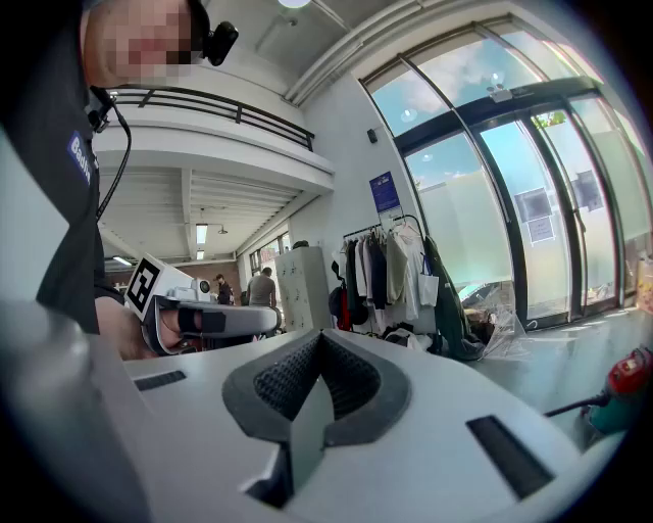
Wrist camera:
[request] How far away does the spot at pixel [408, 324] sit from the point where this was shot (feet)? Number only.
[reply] 5.3
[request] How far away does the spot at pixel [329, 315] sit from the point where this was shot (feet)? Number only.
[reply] 7.9
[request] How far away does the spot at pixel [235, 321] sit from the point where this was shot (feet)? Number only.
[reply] 0.4
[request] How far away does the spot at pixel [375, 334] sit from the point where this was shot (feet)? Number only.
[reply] 5.8
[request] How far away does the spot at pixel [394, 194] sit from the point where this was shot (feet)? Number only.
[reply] 5.4
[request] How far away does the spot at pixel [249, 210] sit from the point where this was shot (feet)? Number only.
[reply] 9.9
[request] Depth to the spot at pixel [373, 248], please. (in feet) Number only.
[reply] 4.7
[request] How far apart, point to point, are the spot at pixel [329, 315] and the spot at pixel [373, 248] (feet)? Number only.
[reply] 4.8
